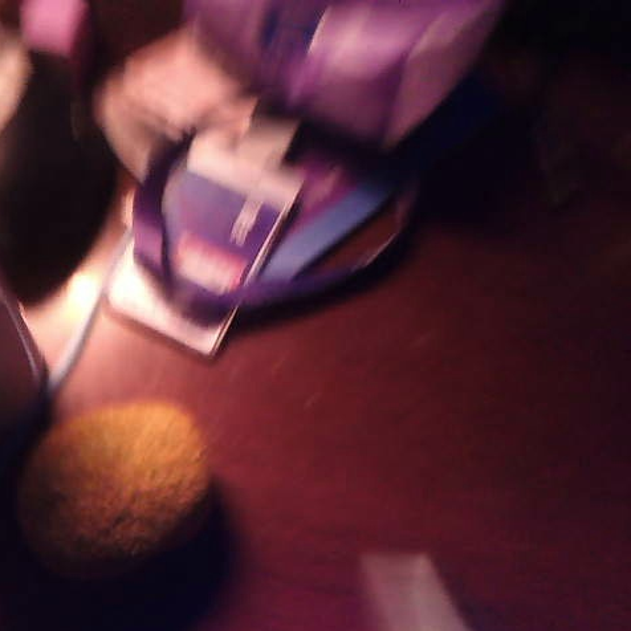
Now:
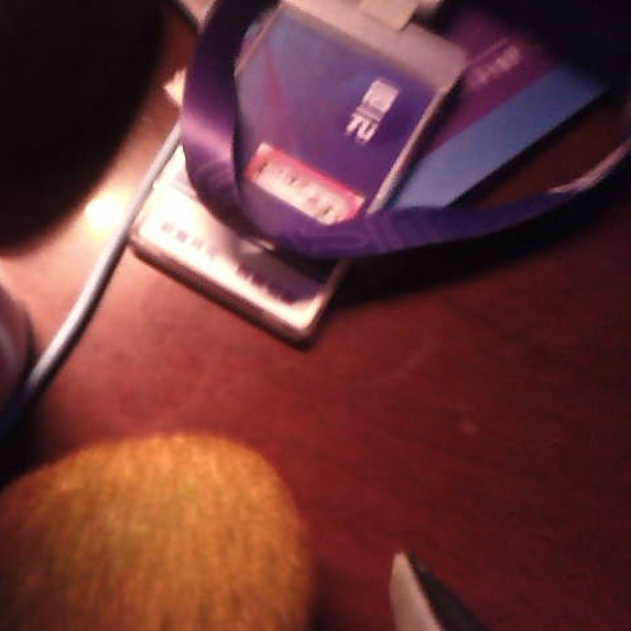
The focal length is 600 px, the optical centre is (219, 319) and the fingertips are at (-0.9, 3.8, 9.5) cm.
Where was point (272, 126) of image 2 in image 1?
[186, 236]
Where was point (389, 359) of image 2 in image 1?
[261, 367]
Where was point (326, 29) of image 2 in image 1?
[215, 177]
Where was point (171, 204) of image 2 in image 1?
[127, 284]
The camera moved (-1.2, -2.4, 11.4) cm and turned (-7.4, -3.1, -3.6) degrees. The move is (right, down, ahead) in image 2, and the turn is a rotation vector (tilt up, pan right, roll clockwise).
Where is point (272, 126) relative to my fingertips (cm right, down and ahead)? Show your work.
Match in image 1: (186, 236)
Lens distortion: small
Corrected for the turn = (186, 236) rotated by (7.4, 3.1, 3.6) degrees = (226, 154)
Shift in x = 226 - 272 = -46 px
Pixels from centre = 226 - 219 = 7 px
Depth = (focal length * move right - pixels from centre * move ahead) / shift = (600 * (-1.2) - 7 * 11.4) / (-46) = (-720 - 79.8) / (-46) = -799.8 / (-46) = 17.4 cm
Right of the camera = (x - centre x) * depth / focal length = (272 - 219) * 17.4 / 600 = 1.5 cm
Down from the camera = (y - centre y) * depth / focal length = (126 - 319) * 17.4 / 600 = -5.6 cm
Offset = (right, down, depth) - fingertips = (1.5, -5.6, 17.4) - (-0.9, 3.8, 9.5) = (2.4, -9.4, 7.9) cm
Between the fingers? no
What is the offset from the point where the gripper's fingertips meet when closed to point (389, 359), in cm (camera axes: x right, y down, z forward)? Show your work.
Match in image 1: (261, 367)
Lens distortion: small
Corrected for the turn = (261, 367) rotated by (7.4, 3.1, 3.6) degrees = (293, 293)
Shift in x = 293 - 389 = -96 px
Pixels from centre = 293 - 219 = 74 px
Depth = (focal length * move right - pixels from centre * move ahead) / shift = (600 * (-1.2) - 74 * 11.4) / (-96) = (-720 - 843.6) / (-96) = -1563.6 / (-96) = 16.3 cm
Right of the camera = (x - centre x) * depth / focal length = (389 - 219) * 16.3 / 600 = 4.6 cm
Down from the camera = (y - centre y) * depth / focal length = (359 - 319) * 16.3 / 600 = 1.1 cm
Offset = (right, down, depth) - fingertips = (4.6, 1.1, 16.3) - (-0.9, 3.8, 9.5) = (5.5, -2.7, 6.8) cm
Between the fingers? no
